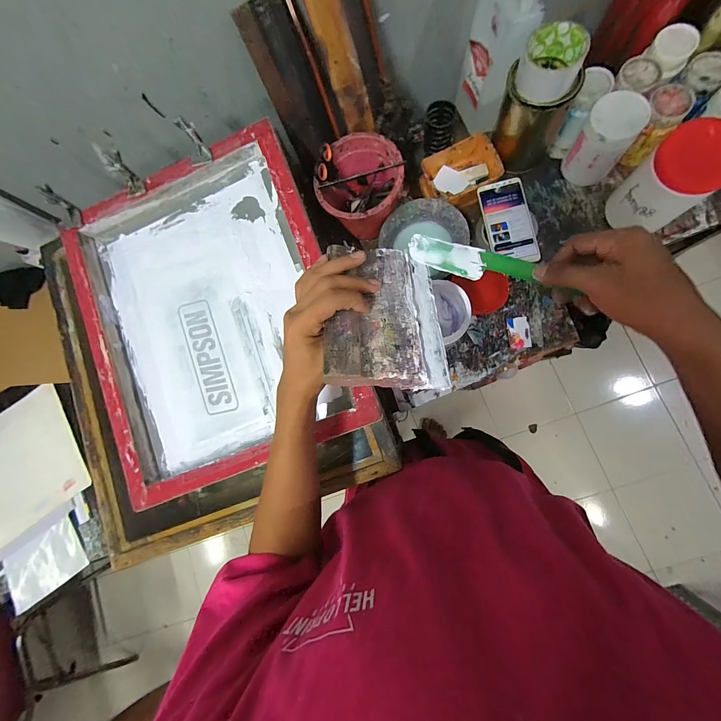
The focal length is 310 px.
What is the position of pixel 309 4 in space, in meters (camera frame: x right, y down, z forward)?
(-0.075, -0.524, 0.459)

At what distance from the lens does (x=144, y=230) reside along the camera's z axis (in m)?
0.549

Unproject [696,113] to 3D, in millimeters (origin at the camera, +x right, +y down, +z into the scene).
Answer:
(540, -396, 502)

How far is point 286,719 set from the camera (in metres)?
0.153

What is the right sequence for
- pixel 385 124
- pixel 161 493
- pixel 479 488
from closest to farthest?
pixel 479 488
pixel 161 493
pixel 385 124

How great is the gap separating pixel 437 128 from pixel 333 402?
55.9cm

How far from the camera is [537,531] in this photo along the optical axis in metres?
0.227

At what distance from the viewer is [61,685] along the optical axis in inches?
54.34

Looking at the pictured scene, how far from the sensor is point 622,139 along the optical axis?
1.590 feet

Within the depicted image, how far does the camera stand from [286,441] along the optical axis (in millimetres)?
334

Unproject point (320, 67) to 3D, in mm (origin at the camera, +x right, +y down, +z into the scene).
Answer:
(-68, -497, 529)

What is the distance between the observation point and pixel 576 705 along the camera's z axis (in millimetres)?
131

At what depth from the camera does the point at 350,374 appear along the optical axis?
10.47 inches

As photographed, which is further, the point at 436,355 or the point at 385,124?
the point at 385,124

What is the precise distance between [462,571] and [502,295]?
0.494m

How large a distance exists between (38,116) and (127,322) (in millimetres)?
358

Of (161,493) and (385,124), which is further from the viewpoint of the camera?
(385,124)

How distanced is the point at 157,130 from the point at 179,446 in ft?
1.867

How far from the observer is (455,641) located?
0.161 metres

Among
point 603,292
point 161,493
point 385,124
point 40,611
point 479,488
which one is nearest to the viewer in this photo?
point 603,292

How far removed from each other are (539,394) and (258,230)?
1.228 metres

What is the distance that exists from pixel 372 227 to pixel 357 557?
1.694 ft

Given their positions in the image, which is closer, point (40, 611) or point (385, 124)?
point (385, 124)
